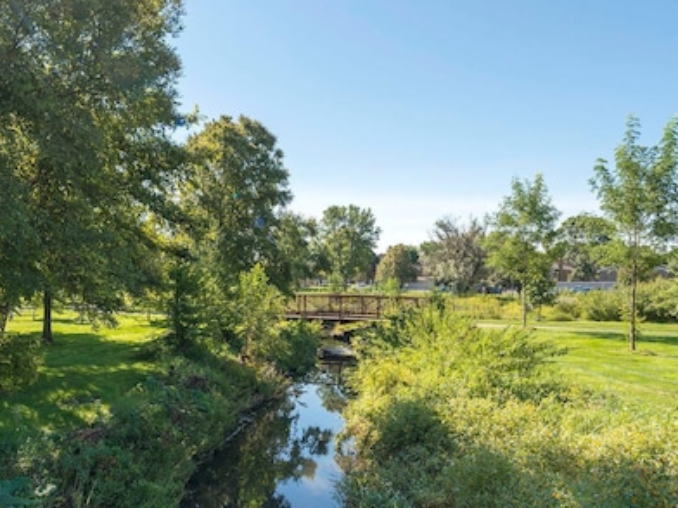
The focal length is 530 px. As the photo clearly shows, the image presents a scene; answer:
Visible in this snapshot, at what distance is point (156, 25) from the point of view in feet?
49.8

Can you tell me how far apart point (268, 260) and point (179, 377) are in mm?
18357

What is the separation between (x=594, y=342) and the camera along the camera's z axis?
19887 mm

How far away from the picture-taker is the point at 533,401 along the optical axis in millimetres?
9936

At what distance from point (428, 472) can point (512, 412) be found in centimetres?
199

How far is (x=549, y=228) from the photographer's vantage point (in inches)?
1046

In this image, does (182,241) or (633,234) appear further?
(182,241)

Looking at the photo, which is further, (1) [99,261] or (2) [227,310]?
(2) [227,310]

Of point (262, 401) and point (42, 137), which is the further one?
point (262, 401)

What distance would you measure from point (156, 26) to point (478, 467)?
1422 cm

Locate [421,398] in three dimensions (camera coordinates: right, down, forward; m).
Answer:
(1.55, 2.78, 10.08)

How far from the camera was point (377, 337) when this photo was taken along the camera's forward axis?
18.1 metres

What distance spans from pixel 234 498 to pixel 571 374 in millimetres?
8723

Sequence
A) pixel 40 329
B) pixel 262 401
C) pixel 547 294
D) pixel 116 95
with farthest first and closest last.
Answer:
pixel 547 294 → pixel 40 329 → pixel 262 401 → pixel 116 95

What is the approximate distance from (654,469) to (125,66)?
1117 cm

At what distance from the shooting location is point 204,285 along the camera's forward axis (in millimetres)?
15699

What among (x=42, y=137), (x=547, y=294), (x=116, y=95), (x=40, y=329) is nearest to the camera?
(x=42, y=137)

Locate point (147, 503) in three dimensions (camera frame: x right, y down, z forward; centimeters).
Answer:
(-263, 343, 693)

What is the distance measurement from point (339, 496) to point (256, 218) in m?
24.4

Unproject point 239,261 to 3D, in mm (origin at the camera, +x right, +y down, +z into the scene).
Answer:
(-5650, 510, 29782)

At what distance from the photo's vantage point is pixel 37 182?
11481mm

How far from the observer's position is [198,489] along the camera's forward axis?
916cm

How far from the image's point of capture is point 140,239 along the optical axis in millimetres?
16142
